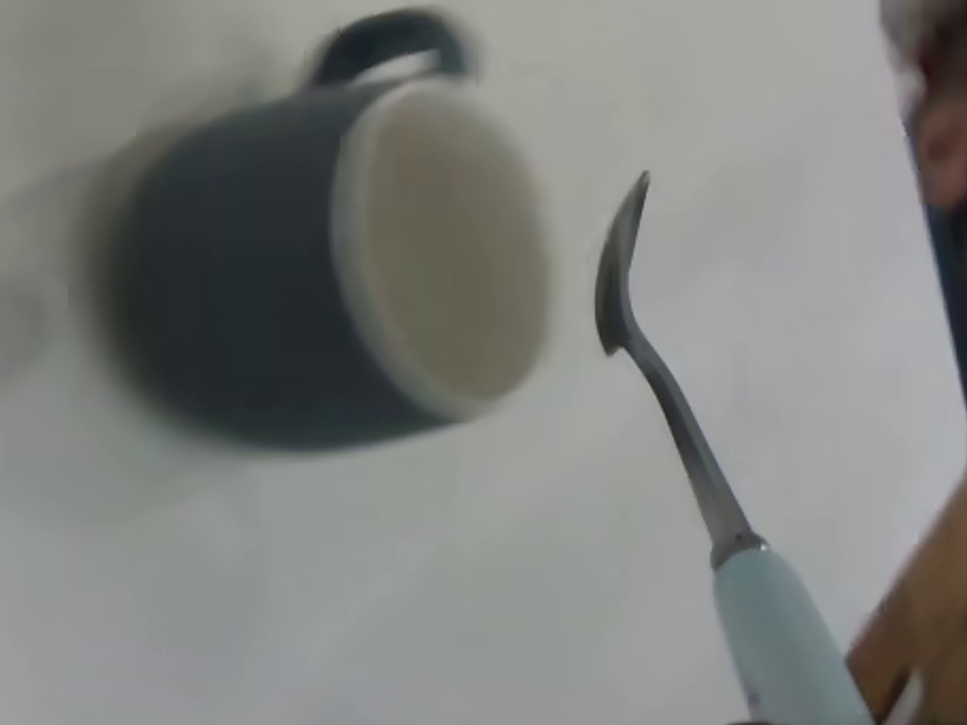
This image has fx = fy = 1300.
6 cm wide hole, the cup pass or not
=> nope
What's the range from the camera to the cup, in cm? A rough figure will do.
=> 29
